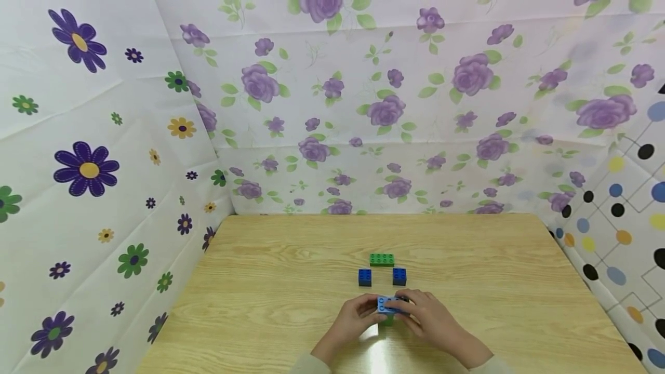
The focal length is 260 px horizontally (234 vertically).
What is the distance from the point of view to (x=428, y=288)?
2.078ft

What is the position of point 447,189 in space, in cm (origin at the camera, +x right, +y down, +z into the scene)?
(33.1, 0.6, 74.6)

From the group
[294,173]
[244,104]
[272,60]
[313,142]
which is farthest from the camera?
[294,173]

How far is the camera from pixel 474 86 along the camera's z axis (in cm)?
54.1

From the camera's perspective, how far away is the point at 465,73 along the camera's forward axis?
1.742 ft

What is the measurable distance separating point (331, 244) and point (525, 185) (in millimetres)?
583

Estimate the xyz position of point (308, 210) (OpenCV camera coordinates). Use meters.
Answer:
(-0.087, 0.083, 0.852)

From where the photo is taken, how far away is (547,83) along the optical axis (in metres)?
0.543

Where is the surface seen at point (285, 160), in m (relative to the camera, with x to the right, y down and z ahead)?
(-0.136, -0.085, 0.713)

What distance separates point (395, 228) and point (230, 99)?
0.596 m

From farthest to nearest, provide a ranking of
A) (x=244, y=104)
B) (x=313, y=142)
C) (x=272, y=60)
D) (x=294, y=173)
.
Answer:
1. (x=294, y=173)
2. (x=313, y=142)
3. (x=244, y=104)
4. (x=272, y=60)

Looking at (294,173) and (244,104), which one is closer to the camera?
(244,104)

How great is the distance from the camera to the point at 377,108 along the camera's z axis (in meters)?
0.604

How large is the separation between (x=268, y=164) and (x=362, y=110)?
30.5cm

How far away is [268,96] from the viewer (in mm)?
587

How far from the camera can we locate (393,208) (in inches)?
32.12

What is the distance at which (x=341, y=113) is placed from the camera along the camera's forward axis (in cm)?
61.2

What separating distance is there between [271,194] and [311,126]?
29.2cm

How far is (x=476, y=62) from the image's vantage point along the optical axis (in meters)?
0.516

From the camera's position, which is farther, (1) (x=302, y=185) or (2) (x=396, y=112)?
(1) (x=302, y=185)

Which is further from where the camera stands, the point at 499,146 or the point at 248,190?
the point at 248,190

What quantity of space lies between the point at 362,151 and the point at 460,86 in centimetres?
27.4

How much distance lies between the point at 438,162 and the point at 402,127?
0.153m
